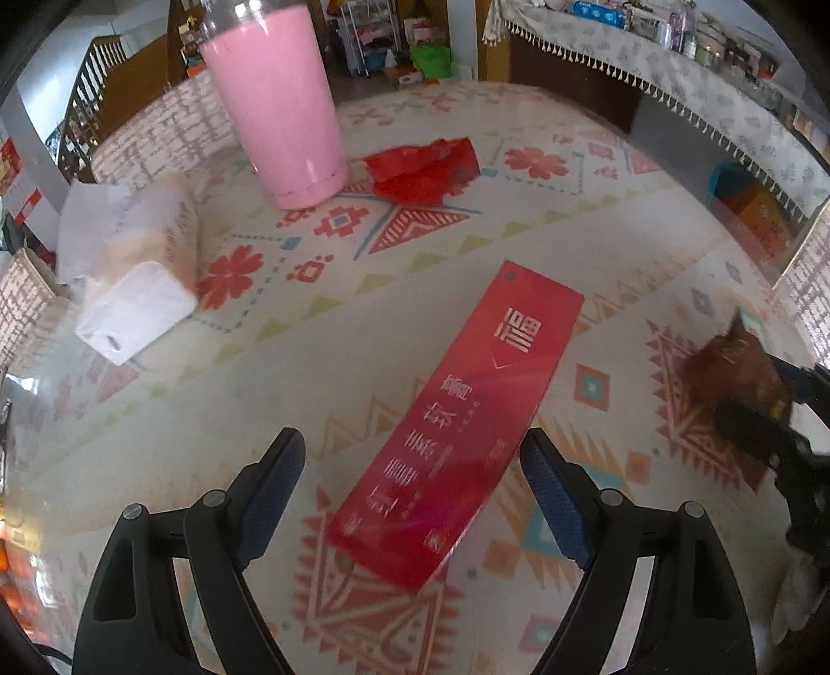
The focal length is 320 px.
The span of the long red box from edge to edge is 40 mm.
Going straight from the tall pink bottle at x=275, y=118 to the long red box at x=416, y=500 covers 207 mm.
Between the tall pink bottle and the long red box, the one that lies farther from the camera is the tall pink bottle.
